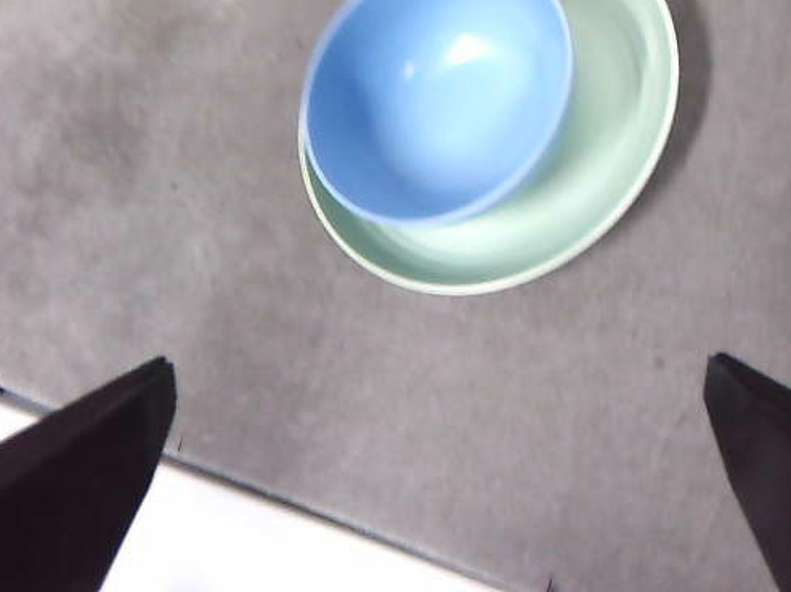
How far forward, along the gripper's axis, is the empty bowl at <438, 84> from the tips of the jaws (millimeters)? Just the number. 288
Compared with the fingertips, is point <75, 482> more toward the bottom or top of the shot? bottom
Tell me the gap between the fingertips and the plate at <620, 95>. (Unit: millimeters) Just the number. 255
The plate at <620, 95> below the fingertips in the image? no
